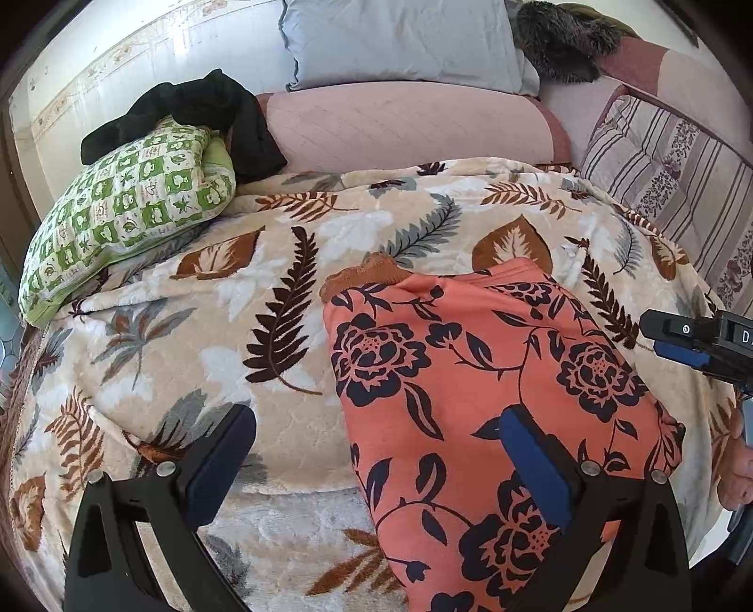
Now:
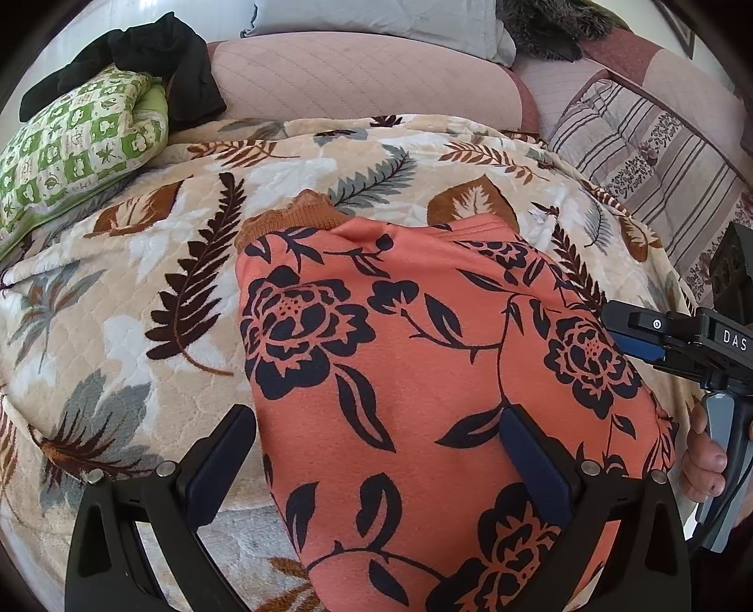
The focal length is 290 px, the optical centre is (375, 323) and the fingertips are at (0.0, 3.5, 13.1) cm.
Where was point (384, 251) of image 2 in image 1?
[437, 298]
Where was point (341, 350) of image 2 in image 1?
[408, 373]
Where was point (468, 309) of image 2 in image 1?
[498, 341]
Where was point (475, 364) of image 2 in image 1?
[501, 381]
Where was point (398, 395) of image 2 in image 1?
[446, 402]
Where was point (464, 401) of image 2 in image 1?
[492, 407]
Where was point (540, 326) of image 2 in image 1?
[554, 352]
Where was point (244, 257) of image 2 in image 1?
[331, 306]
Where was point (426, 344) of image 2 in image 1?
[466, 368]
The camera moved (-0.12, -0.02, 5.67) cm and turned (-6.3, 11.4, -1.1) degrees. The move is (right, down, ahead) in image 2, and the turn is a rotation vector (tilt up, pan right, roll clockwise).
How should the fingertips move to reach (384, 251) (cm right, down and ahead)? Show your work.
Same point in image 1: (437, 298)
Lens distortion: too large to triangulate
Depth ≈ 17.9 cm
Right of the camera ≈ 0.6 cm
Down from the camera ≈ -4.6 cm
Offset = (right, down, depth) − fingertips = (0.6, -4.6, 17.9) − (0.0, 3.5, 13.1) = (0.6, -8.1, 4.8) cm
If I closed now, would that point be between the fingertips? no
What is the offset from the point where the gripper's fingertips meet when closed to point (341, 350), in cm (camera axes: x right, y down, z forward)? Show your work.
Same point in image 1: (408, 373)
Lens distortion: small
Without the rotation = (408, 373) rotated by (6.3, -11.4, 1.1) degrees = (349, 341)
Parallax in y = 341 − 350 = -9 px, too small to triangulate
Depth ≈ 11.4 cm
Right of the camera = (x − centre x) × depth ÷ focal length = (341 − 375) × 11.4 ÷ 290 = -1.3 cm
Down from the camera = (y − centre y) × depth ÷ focal length = (350 − 323) × 11.4 ÷ 290 = 1.1 cm
Offset = (right, down, depth) − fingertips = (-1.3, 1.1, 11.4) − (0.0, 3.5, 13.1) = (-1.3, -2.4, -1.7) cm
If I closed now, would that point be between the fingertips? no
